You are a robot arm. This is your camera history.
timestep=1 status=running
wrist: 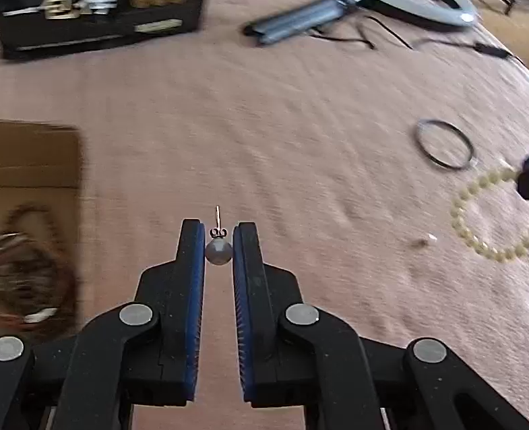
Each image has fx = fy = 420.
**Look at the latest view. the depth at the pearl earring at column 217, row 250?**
Roughly 12.4 cm.

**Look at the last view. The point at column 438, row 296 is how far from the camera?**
It's 28.6 cm away.

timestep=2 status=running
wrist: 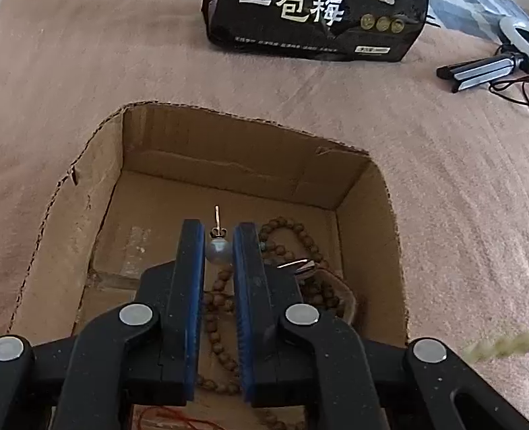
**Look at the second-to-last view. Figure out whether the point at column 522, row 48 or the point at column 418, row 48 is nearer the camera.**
That's the point at column 418, row 48.

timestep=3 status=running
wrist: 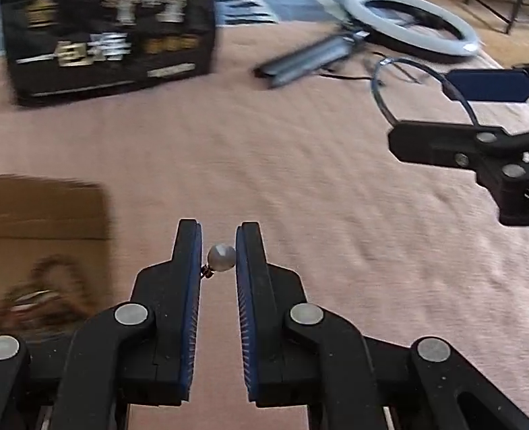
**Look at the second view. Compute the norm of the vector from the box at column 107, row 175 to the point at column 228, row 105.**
I'd say 13.7 cm.

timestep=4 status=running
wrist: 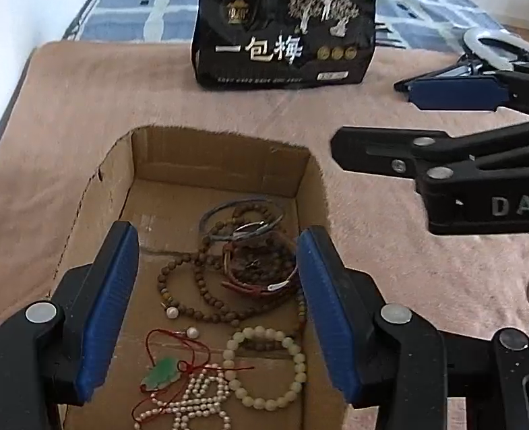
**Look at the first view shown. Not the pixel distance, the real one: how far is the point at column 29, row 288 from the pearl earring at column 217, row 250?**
That's roughly 16.7 cm.

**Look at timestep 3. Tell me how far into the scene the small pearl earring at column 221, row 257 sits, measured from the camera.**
Roughly 12.4 cm from the viewpoint.

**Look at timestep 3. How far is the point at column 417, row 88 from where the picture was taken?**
About 50.6 cm from the camera.

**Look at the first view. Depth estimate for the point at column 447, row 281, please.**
29.5 cm or so.

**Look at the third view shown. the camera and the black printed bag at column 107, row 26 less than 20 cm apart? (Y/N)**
N

